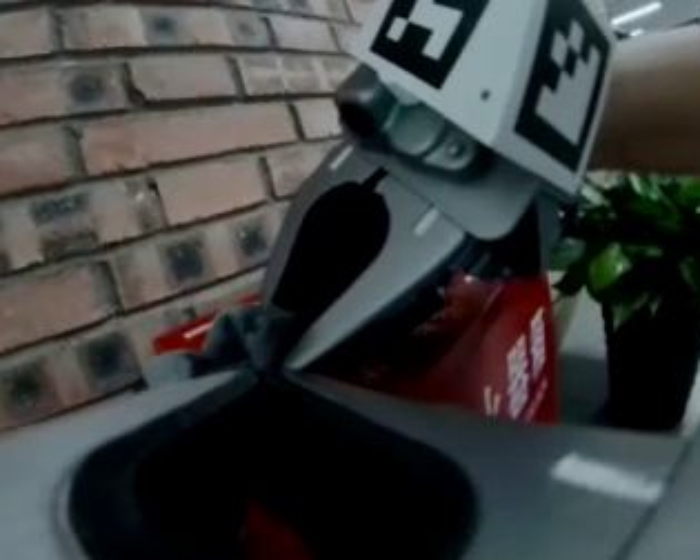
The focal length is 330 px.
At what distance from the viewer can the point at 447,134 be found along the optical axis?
117 millimetres

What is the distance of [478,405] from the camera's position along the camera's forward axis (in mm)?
230

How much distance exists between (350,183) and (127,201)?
7.79 inches

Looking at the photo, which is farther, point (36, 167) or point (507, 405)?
point (507, 405)

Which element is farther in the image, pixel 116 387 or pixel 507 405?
pixel 507 405

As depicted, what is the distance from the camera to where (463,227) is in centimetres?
11.8

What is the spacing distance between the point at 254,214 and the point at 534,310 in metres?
0.283

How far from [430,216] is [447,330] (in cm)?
8.9

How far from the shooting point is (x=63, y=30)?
165 millimetres

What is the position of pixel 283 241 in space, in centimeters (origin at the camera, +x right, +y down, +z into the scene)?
(-3.4, -2.0, 17.3)

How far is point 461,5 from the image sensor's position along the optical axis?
85mm

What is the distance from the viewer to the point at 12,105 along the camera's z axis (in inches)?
5.85

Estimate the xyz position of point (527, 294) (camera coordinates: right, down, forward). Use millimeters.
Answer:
(158, 16, 304)

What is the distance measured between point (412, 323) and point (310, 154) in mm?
288

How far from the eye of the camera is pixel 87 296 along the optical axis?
213 millimetres

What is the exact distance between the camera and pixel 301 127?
36.4 centimetres
